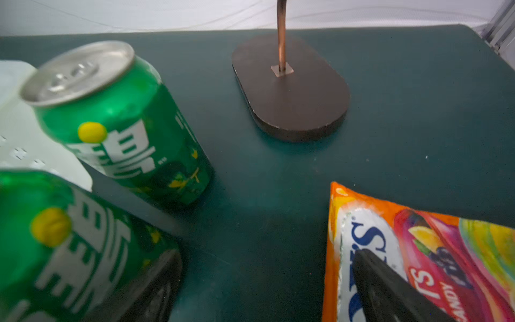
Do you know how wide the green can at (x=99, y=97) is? Around 6 cm.
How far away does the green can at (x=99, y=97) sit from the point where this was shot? Around 9 cm.
